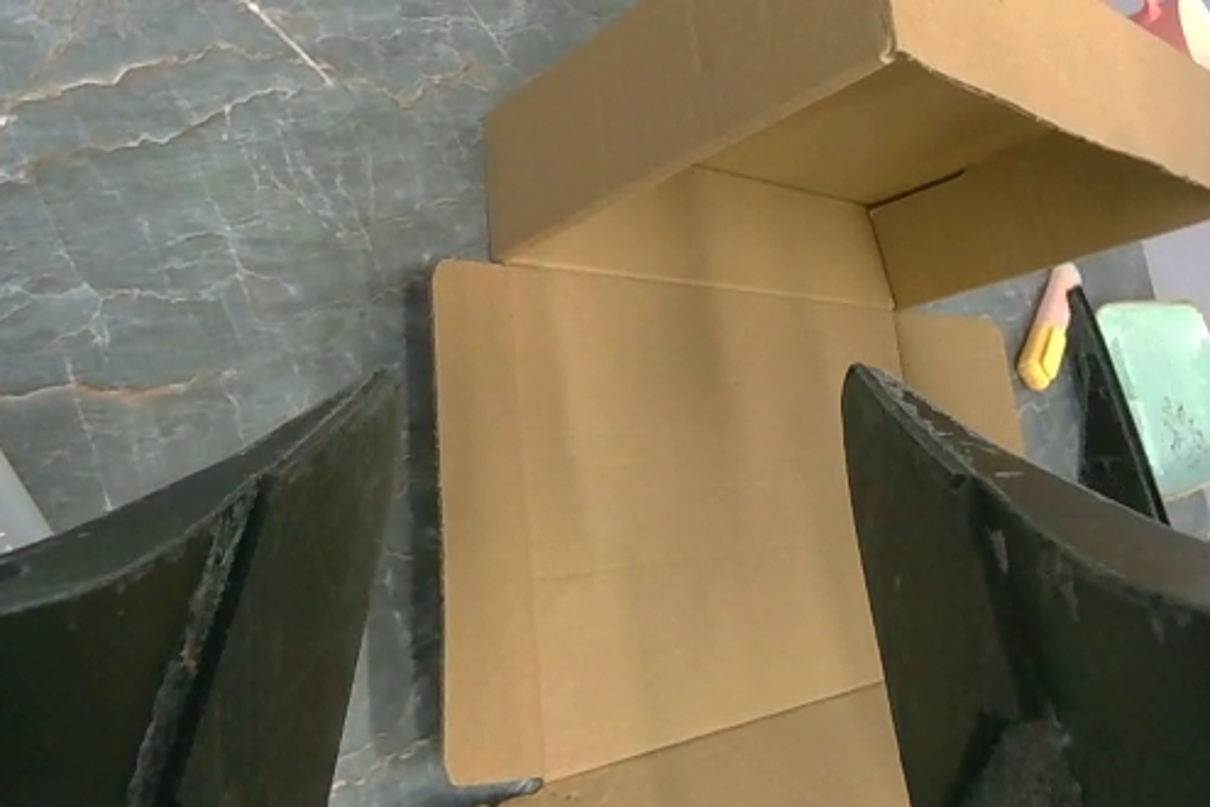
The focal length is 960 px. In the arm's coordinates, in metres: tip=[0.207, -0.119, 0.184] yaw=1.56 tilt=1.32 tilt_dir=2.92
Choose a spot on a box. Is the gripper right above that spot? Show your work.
Box: at (869, 116)
Going straight down, the gripper lands at: (232, 509)
Gap right in the picture ≈ 0.216 m
Gap up in the picture ≈ 0.172 m
Picture right, in the arm's axes = (cos(yaw), sin(yaw)) = (cos(1.56), sin(1.56)) = (0.011, 1.000)
Picture up, in the arm's axes = (-sin(yaw), cos(yaw)) = (-1.000, 0.011)
Move = gap right × picture right + gap up × picture up = 0.216 × (0.011, 1.000) + 0.172 × (-1.000, 0.011) = (-0.170, 0.218) m
Goal = tip + move = (0.207, -0.119) + (-0.170, 0.218) = (0.037, 0.099) m
Distance to move = √((-0.170)² + 0.218²) = 0.276 m
Lined up (within 0.02 m)? 0.276 ≥ 0.02, so no
